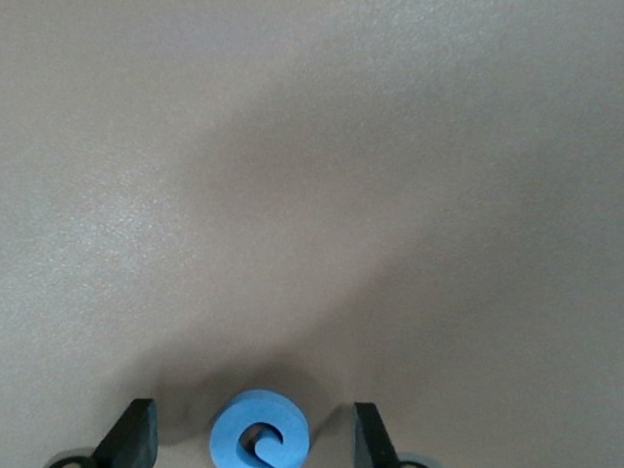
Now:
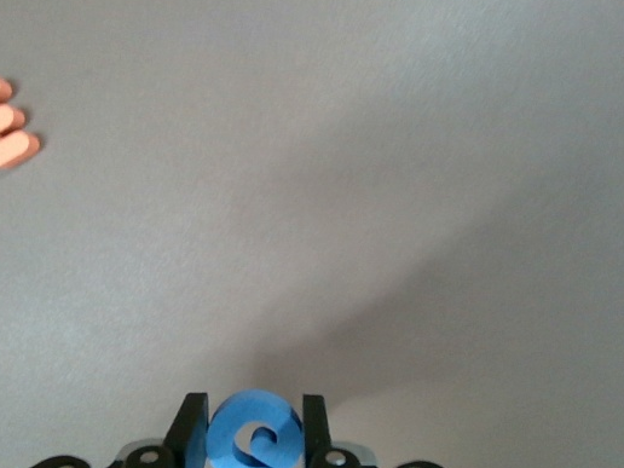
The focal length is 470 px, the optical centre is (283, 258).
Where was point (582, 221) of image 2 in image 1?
out of view
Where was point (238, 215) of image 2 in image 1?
[259, 41]
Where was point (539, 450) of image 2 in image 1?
[617, 339]
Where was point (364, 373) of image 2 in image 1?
[414, 246]
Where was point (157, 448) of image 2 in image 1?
on the gripper
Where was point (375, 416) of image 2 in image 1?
[426, 301]
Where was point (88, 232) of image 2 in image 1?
[59, 62]
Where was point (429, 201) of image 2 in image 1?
[499, 26]
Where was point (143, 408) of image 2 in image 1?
[133, 296]
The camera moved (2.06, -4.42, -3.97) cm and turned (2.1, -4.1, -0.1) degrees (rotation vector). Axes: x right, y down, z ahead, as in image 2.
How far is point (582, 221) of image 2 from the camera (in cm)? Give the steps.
Same point in image 1: out of view, so can't triangulate
Depth ≈ 17.9 cm
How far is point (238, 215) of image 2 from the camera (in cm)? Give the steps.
Same point in image 1: (259, 41)
Lens distortion: small
With the camera's turn undone = (259, 41) rotated by (-2.1, 4.1, 0.1) degrees = (293, 62)
Disparity in y = 62 − 215 = -153 px
Pixels from centre = 62 − 258 = -196 px
Depth = (focal length × move down − pixels from centre × move ahead) / disparity = (470 × (-4.42) − (-196) × (-3.97)) / (-153) = (-2077.4 − 778.12) / (-153) = -2855.52 / (-153) = 18.7 cm
